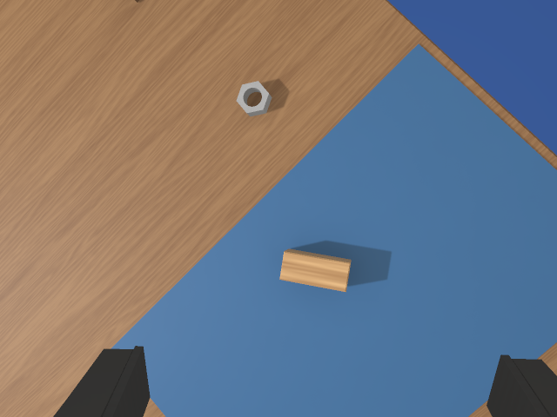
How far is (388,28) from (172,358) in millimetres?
351

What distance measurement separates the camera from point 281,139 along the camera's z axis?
1.274ft

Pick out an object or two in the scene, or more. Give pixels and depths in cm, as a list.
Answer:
- nut [244, 95]: 38.5 cm
- block [315, 269]: 35.1 cm

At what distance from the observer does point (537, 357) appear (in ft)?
1.14

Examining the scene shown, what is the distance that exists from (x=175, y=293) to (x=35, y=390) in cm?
17.7

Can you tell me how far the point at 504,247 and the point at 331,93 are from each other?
0.629 feet

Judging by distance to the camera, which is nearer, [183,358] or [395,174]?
[395,174]

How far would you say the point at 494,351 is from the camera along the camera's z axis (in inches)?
13.88

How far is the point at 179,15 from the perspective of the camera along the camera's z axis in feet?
1.34

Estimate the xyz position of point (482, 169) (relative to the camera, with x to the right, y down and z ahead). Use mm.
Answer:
(167, -32, 356)

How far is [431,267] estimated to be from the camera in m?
0.36

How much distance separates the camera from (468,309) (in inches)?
14.04

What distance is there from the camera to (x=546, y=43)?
1.20m

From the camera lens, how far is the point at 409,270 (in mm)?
365

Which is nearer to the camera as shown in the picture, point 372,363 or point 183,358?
point 372,363

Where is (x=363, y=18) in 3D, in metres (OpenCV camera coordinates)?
(0.073, -0.164, 0.377)

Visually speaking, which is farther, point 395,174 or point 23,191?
point 23,191

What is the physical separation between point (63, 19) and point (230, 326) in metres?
0.34
